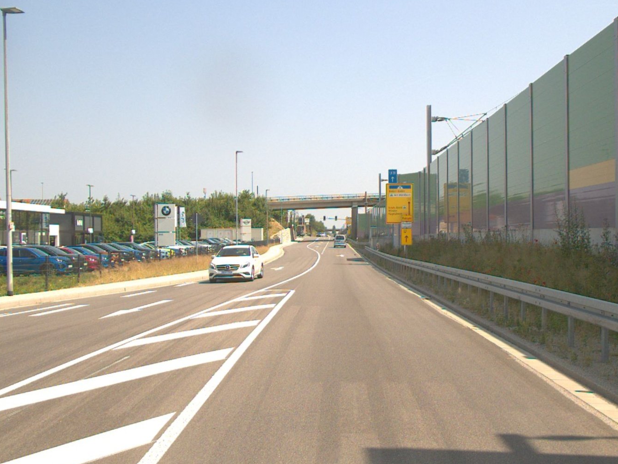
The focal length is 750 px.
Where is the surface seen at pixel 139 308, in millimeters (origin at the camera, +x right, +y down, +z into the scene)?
(-4107, 1780, 18447)

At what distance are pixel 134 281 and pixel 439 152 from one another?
25.8 meters

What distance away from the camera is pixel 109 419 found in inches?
260

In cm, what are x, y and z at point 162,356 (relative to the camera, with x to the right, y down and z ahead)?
(-190, 155, 989)

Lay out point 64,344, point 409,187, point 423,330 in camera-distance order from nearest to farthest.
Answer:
point 64,344
point 423,330
point 409,187

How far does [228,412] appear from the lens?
6586 millimetres

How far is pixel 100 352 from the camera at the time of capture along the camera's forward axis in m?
10.5

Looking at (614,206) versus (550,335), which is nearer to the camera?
(550,335)

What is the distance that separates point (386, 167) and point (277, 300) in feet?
106

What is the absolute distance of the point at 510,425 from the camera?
6.15 m

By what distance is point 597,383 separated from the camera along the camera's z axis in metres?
7.76

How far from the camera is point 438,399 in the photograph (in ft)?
23.2

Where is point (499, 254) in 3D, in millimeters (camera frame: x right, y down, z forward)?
(6063, 687, 23538)

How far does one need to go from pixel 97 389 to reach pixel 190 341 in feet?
12.0

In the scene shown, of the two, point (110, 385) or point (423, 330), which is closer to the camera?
point (110, 385)

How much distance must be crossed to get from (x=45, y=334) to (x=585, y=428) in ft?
32.8

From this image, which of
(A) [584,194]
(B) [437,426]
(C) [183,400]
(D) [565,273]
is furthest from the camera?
(A) [584,194]

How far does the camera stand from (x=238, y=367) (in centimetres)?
879

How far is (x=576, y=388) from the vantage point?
7.69 metres

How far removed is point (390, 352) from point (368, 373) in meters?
1.86

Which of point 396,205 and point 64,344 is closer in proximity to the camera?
point 64,344

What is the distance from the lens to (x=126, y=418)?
254 inches

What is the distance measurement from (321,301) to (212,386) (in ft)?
38.5
